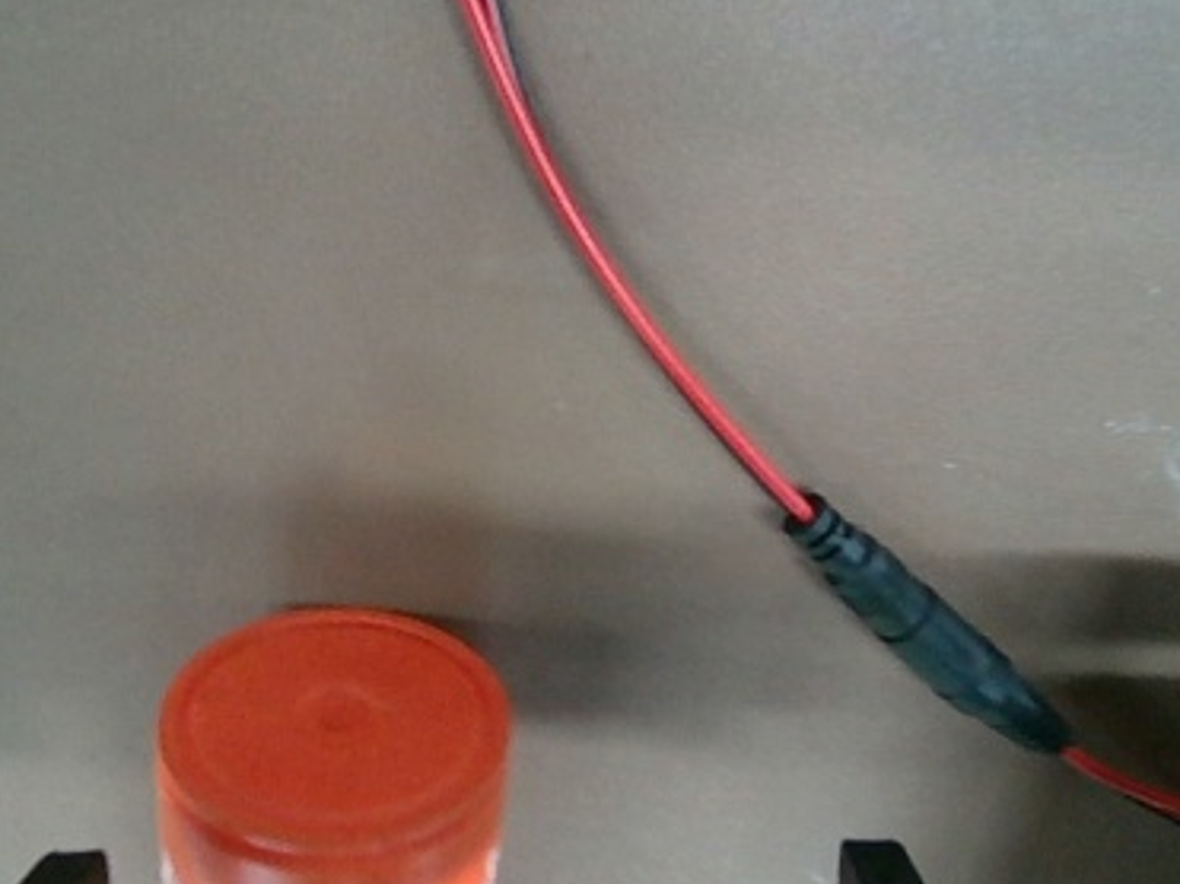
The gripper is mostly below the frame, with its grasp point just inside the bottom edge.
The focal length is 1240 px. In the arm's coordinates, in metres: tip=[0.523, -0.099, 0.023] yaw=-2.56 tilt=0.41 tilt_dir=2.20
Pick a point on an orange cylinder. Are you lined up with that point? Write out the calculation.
Orange cylinder: at (335, 742)
Where the gripper would land: (482, 874)
Error right in the picture ≈ -0.018 m
Error up in the picture ≈ 0.019 m
Picture right, in the arm's axes = (cos(yaw), sin(yaw)) = (cos(-2.56), sin(-2.56)) = (-0.836, -0.549)
Picture up, in the arm's axes = (-sin(yaw), cos(yaw)) = (0.549, -0.836)
Move = error right * picture right + error up * picture up = -0.018 * (-0.836, -0.549) + 0.019 * (0.549, -0.836) = (0.025, -0.006) m
Target = tip + move = (0.523, -0.099) + (0.025, -0.006) = (0.548, -0.105) m
Length of the move = sqrt(0.025^2 + (-0.006)^2) = 0.026 m
Lined up (within 0.02 m)? 0.026 >= 0.02, so no
